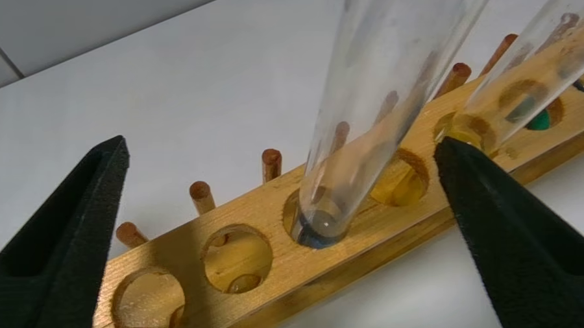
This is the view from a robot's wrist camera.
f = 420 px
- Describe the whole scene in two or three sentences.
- A wooden rack with round holes and a row of short pegs runs diagonally across a pale surface. Clear tubes stand in some of its holes, while other holes are empty. Two dark gripper fingers reach in from the sides, around the tube near the middle.
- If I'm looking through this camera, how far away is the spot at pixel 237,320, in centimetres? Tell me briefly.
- Depth: 12.3 centimetres.
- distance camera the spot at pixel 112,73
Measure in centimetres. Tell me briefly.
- Maybe 27.1 centimetres.
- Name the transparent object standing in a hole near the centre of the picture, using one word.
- Tube
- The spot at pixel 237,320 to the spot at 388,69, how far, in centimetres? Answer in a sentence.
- My estimate is 8.9 centimetres.
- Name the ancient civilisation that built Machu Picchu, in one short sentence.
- Machu Picchu was built by the Inca.
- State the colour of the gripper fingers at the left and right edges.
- The gripper fingers are black.
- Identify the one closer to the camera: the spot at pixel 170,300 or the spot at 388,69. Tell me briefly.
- the spot at 388,69
